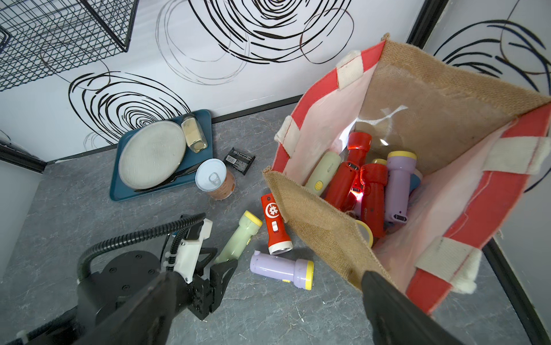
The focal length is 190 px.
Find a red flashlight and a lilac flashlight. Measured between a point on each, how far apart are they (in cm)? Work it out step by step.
Red flashlight: pixel (339, 188), depth ≈ 35.7 cm
Lilac flashlight: pixel (272, 266), depth ≈ 36.4 cm
Gap in the image plane ≈ 18.5 cm
Depth gap = 36.4 - 35.7 = 0.7 cm
Straight-line distance = √(gap in the image plane² + depth gap²) = √(18.5² + 0.7²) = 18.5 cm
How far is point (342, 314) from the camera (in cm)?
34.5
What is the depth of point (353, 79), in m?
0.271
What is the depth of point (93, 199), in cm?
55.2
